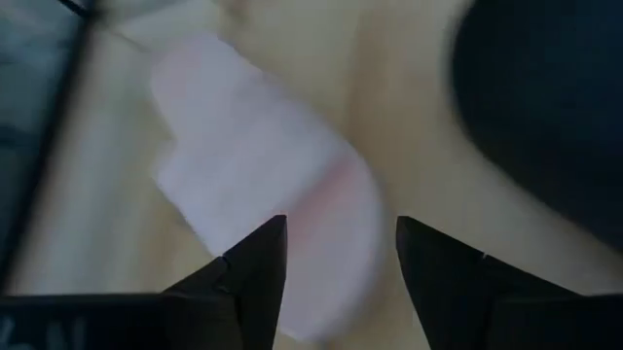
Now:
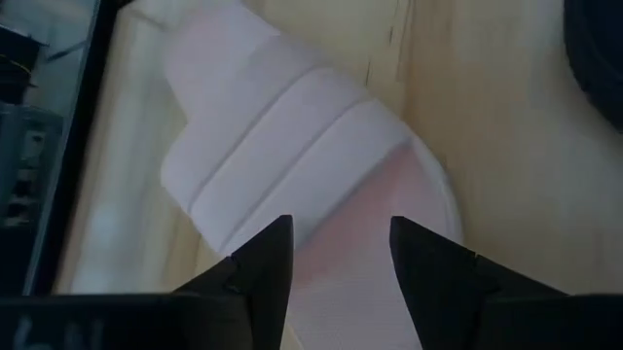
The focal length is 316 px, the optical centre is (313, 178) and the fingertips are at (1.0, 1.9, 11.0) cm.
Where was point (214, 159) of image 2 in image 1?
[203, 165]
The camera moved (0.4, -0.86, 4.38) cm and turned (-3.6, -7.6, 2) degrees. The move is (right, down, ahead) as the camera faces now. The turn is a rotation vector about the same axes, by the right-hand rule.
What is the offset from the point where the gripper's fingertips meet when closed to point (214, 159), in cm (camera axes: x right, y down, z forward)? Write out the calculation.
Same point in image 1: (203, 165)
Lens distortion: small
With the camera's turn undone = (203, 165) rotated by (3.6, 7.6, -2) degrees = (247, 149)
Disparity in x = 247 - 214 = 33 px
Pixels from centre = 247 - 313 = -66 px
Depth = (focal length * move right - pixels from centre * move ahead) / disparity = (316 * 0.4 - (-66) * 4.38) / 33 = (126.4 - (-289.08)) / 33 = 415.48 / 33 = 12.6 cm
Right of the camera = (x - centre x) * depth / focal length = (214 - 313) * 12.6 / 316 = -3.9 cm
Down from the camera = (y - centre y) * depth / focal length = (159 - 178) * 12.6 / 316 = -0.8 cm
From the fingertips = (right, down, depth) - fingertips = (-3.9, -0.8, 12.6) - (1.0, 1.9, 11.0) = (-4.9, -2.7, 1.6) cm
Would the fingertips close on that exact spot? no
